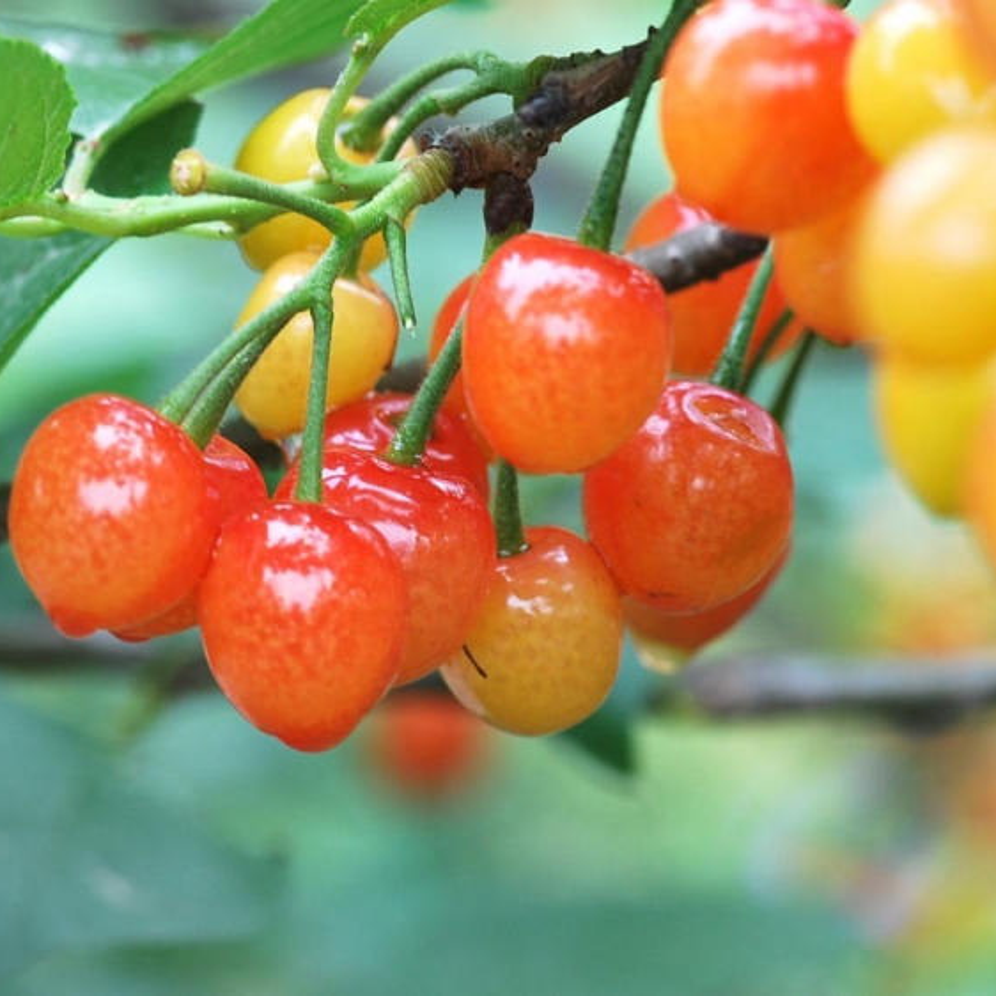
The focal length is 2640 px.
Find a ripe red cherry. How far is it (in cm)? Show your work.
Pixel: (302, 621)
Edges: (289, 502), (316, 750)
Apparent span = √((316 − 289)² + (750 − 502)²) = 249 px
Real span ≈ 2.2 cm
Depth = focal length × real span ÷ apparent span = 2640 × 2.2 ÷ 249 = 23.3 cm
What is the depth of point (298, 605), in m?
0.226
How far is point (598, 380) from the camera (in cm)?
21.8
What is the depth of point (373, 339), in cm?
26.4
